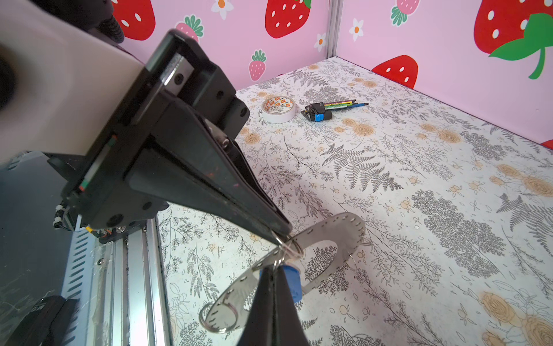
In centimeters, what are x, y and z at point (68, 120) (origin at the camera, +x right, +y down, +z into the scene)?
(-8.1, -1.7, 7.7)

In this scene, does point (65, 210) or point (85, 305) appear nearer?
point (85, 305)

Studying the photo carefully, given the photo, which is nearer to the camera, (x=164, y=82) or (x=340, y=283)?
(x=164, y=82)

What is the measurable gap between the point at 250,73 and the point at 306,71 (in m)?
0.200

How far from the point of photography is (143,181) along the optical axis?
0.091 meters

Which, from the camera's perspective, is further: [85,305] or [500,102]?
[500,102]

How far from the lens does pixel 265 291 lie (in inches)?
2.98

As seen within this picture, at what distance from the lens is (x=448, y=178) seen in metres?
0.349

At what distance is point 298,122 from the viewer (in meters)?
0.498

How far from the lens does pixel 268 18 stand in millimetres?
621

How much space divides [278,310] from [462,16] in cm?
67.4

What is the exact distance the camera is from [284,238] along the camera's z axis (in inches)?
3.99

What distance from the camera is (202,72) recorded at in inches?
4.48

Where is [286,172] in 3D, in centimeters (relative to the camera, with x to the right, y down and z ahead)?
(2.6, 0.8, 39.3)

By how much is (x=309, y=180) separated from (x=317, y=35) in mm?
622

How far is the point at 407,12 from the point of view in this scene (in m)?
0.526

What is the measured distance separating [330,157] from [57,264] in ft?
1.640

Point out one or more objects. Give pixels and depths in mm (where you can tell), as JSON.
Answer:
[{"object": "keys", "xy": [293, 281]}, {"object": "tape roll", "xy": [278, 109], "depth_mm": 520}, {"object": "larger split ring", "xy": [218, 319]}, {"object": "table", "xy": [419, 180], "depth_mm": 353}, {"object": "wired plug", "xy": [318, 113], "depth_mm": 479}, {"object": "grey felt strap", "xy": [344, 224]}]
